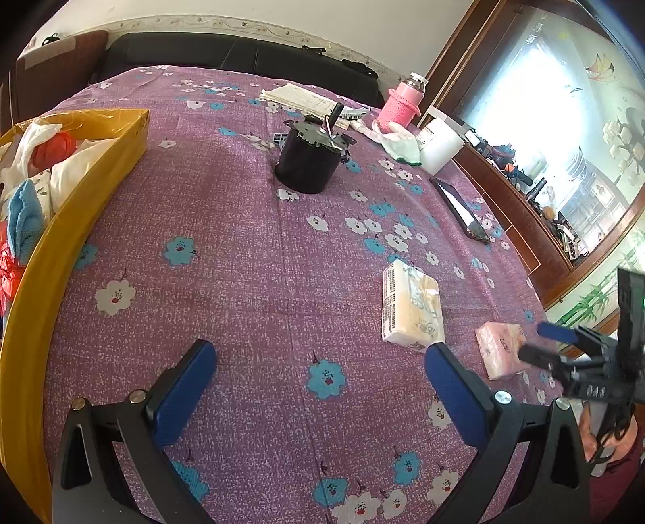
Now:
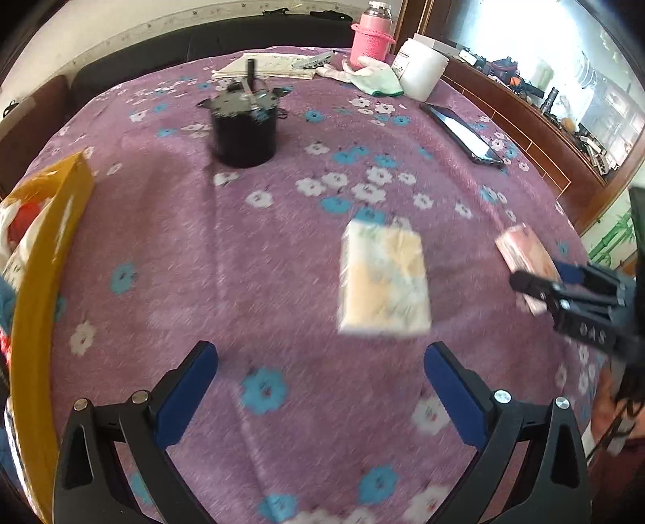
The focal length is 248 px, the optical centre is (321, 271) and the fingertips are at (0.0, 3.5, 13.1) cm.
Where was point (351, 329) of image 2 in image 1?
[397, 336]
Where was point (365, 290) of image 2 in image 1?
[408, 310]
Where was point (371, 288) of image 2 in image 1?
[411, 309]
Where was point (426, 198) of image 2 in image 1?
[434, 257]
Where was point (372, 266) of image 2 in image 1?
[411, 295]
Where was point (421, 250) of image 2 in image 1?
[438, 292]
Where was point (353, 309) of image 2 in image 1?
[400, 322]
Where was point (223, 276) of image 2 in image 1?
[292, 278]
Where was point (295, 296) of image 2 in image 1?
[350, 307]
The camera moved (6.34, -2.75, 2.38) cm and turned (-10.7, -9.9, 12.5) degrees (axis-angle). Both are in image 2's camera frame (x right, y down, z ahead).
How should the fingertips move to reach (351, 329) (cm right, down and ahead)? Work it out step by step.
Match in image 1: (397, 336)
Lens distortion: small
With the camera's turn undone = (397, 336) rotated by (10.7, 9.9, -12.5) degrees = (452, 268)
Parallax in x = 452 - 351 = 101 px
Pixels from centre = 452 - 321 = 131 px
Depth = (focal length · move right - pixels from centre · move ahead) / parallax = (248 · 6.34 - 131 · 2.38) / 101 = (1572.32 - 311.78) / 101 = 1260.54 / 101 = 12.5 cm
Right of the camera = (x - centre x) · depth / focal length = (351 - 321) · 12.5 / 248 = 1.5 cm
Down from the camera = (y - centre y) · depth / focal length = (329 - 271) · 12.5 / 248 = 2.9 cm
From the fingertips = (right, down, depth) - fingertips = (1.5, 2.9, 12.5) - (0.0, 3.5, 13.1) = (1.5, -0.6, -0.6) cm
Between the fingers? yes
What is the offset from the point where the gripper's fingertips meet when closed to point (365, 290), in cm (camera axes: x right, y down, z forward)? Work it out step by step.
Match in image 1: (408, 310)
Lens distortion: small
With the camera's turn undone = (408, 310) rotated by (10.7, 9.9, -12.5) degrees = (461, 239)
Parallax in x = 461 - 365 = 96 px
Pixels from centre = 461 - 321 = 140 px
Depth = (focal length · move right - pixels from centre · move ahead) / parallax = (248 · 6.34 - 140 · 2.38) / 96 = (1572.32 - 333.2) / 96 = 1239.12 / 96 = 12.9 cm
Right of the camera = (x - centre x) · depth / focal length = (365 - 321) · 12.9 / 248 = 2.3 cm
Down from the camera = (y - centre y) · depth / focal length = (290 - 271) · 12.9 / 248 = 1.0 cm
From the fingertips = (right, down, depth) - fingertips = (2.3, 1.0, 12.9) - (0.0, 3.5, 13.1) = (2.3, -2.5, -0.2) cm
Between the fingers? no
